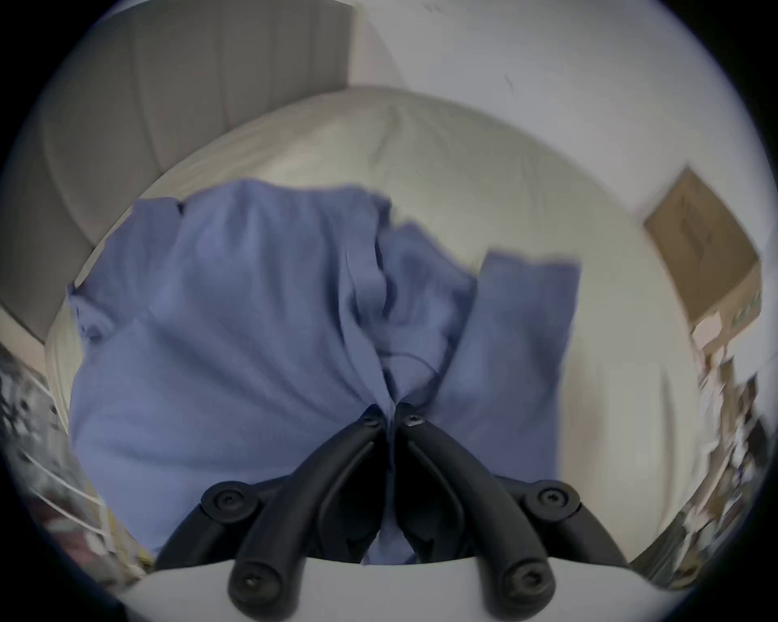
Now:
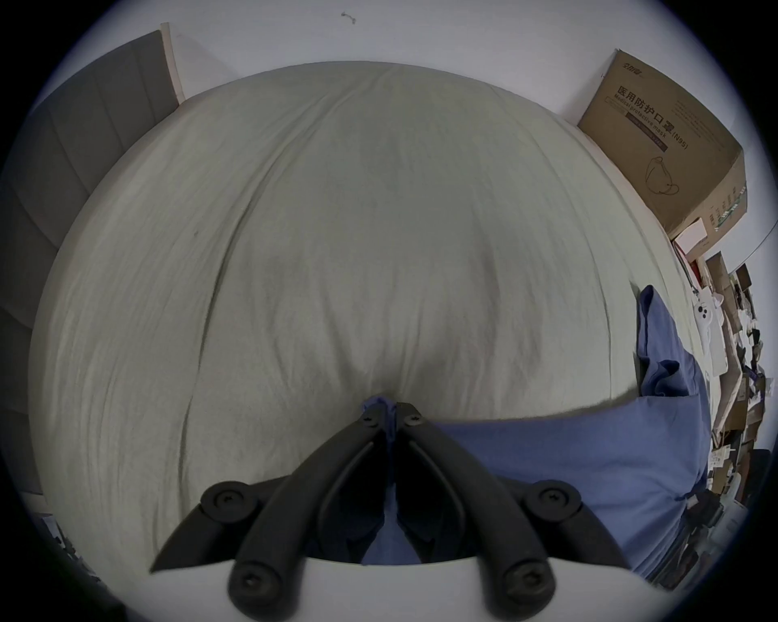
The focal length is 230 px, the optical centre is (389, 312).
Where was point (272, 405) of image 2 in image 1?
[585, 299]
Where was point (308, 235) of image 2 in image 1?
[574, 249]
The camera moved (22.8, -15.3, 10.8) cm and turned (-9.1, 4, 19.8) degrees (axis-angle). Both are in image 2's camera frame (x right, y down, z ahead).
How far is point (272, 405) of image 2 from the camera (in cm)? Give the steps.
Same point in image 1: (585, 299)
Lens distortion: too large to triangulate
Depth ≈ 8.7 cm
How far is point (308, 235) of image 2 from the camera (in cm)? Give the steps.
Same point in image 1: (574, 249)
Lens distortion: too large to triangulate
Depth ≈ 12.1 cm
